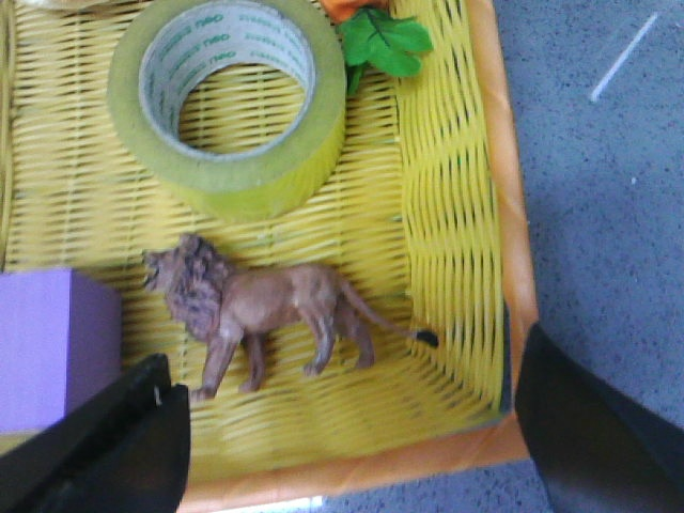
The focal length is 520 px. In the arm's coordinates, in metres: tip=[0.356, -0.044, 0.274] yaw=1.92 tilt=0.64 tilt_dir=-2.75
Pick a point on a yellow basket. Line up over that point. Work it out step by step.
Yellow basket: at (409, 216)
Spot straight below the gripper: (359, 391)
Error right in the image ≈ 0.029 m
Error up in the image ≈ 0.087 m
Image right, in the arm's axes = (cos(yaw), sin(yaw)) = (cos(1.92), sin(1.92)) = (-0.342, 0.940)
Image up, in the arm's axes = (-sin(yaw), cos(yaw)) = (-0.940, -0.342)
Move = error right × image right + error up × image up = 0.029 × (-0.342, 0.940) + 0.087 × (-0.940, -0.342) = (-0.092, -0.002) m
Goal = tip + move = (0.356, -0.044) + (-0.092, -0.002) = (0.264, -0.046) m
Length of the move = √((-0.092)² + (-0.002)²) = 0.092 m
Lined up already (within 0.02 m)? 0.092 ≥ 0.02, so no
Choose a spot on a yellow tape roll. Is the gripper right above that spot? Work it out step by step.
Yellow tape roll: at (182, 40)
Spot straight below the gripper: (359, 391)
Error right in the image ≈ -0.085 m
Error up in the image ≈ 0.173 m
Image right, in the arm's axes = (cos(yaw), sin(yaw)) = (cos(1.92), sin(1.92)) = (-0.342, 0.940)
Image up, in the arm's axes = (-sin(yaw), cos(yaw)) = (-0.940, -0.342)
Move = error right × image right + error up × image up = -0.085 × (-0.342, 0.940) + 0.173 × (-0.940, -0.342) = (-0.134, -0.139) m
Goal = tip + move = (0.356, -0.044) + (-0.134, -0.139) = (0.222, -0.183) m
Length of the move = √((-0.134)² + (-0.139)²) = 0.193 m
Lined up (within 0.02 m)? 0.193 ≥ 0.02, so no
